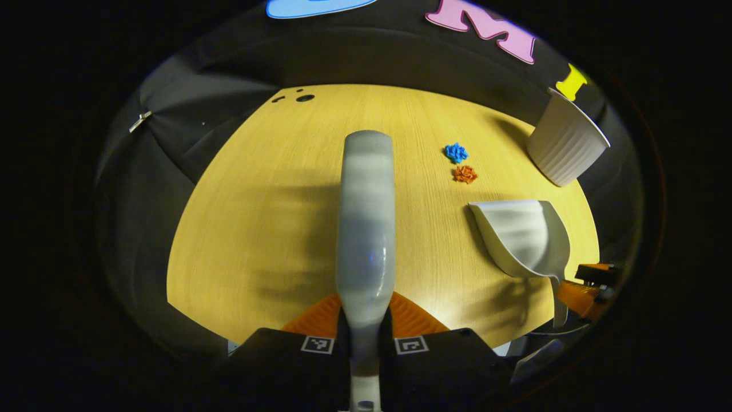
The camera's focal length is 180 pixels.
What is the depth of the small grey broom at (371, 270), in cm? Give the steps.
Physical span ≈ 3.6 cm
Endpoints: (335, 270), (395, 271)
Span in pixels = √((395 − 335)² + (271 − 270)²) = 60 px
Depth = focal length × physical span / span in pixels = 180 × 3.6 / 60 = 10.8 cm
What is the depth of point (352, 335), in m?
0.089
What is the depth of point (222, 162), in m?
0.287
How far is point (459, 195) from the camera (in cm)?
25.6
